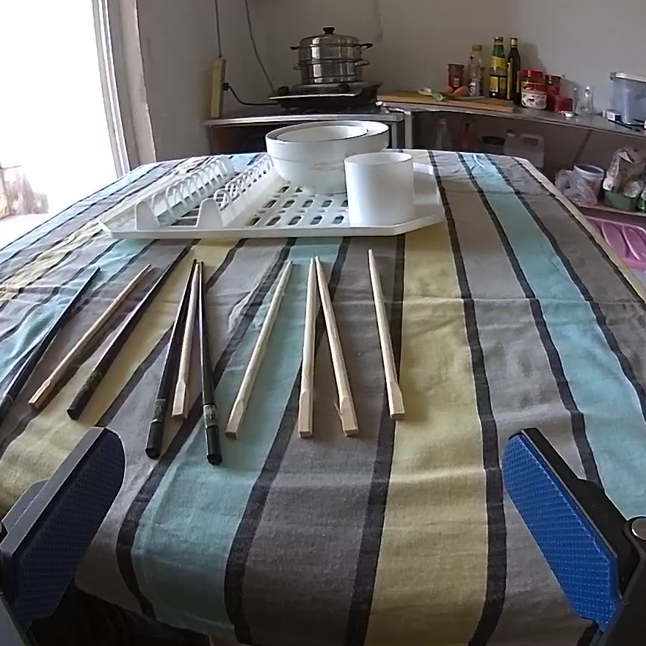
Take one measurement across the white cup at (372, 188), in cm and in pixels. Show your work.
Real span ≈ 6.5 cm
Endpoints: (346, 190), (413, 186)
Apparent span = √((413 − 346)² + (190 − 186)²) = 67 px
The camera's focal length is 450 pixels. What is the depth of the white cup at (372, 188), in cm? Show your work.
Distance = focal length × real span / apparent span = 450 × 6.5 / 67 = 43.7 cm
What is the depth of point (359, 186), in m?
0.415
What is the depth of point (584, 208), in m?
1.446
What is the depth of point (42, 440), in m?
0.215
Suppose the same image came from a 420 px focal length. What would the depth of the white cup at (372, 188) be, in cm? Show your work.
Distance = focal length × real span / apparent span = 420 × 6.5 / 67 = 40.7 cm
